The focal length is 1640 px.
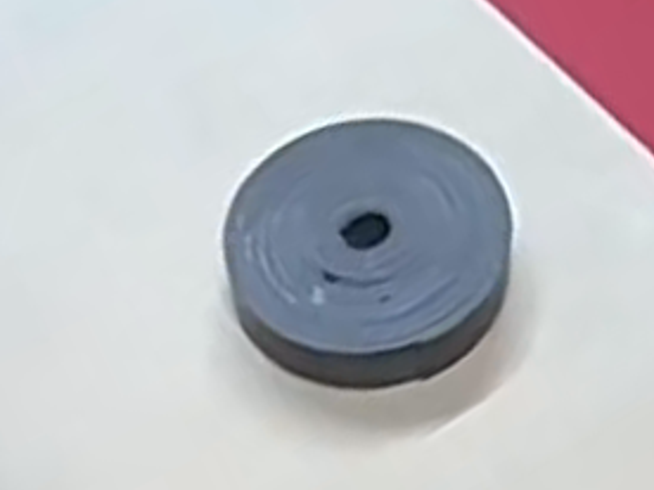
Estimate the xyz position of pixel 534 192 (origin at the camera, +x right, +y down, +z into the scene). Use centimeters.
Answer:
(7.3, -1.8, 57.1)

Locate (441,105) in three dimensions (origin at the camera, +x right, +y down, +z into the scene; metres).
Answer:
(0.042, -0.052, 0.604)

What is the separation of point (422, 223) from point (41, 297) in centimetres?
14.1

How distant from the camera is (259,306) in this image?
55.4 cm

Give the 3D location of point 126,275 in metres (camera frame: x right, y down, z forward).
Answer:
(-0.072, 0.011, 0.593)

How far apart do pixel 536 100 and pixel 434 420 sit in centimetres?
12.6

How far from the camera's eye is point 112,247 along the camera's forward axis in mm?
601

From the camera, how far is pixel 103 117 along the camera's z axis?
0.633 metres

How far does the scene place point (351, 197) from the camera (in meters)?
0.573

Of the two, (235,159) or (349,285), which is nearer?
(349,285)

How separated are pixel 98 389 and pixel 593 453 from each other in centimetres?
17.1

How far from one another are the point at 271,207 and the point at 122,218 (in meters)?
0.068

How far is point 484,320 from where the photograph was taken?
0.557 metres

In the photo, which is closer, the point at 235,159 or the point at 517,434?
the point at 517,434

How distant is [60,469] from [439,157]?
0.559ft

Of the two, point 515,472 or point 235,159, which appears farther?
point 235,159

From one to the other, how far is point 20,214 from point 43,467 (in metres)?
0.109

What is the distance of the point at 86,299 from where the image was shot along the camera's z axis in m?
0.589

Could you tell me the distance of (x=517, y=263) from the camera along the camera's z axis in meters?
0.568

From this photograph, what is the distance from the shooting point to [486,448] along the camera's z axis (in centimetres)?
54.9

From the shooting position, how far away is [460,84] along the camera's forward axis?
1.996 feet
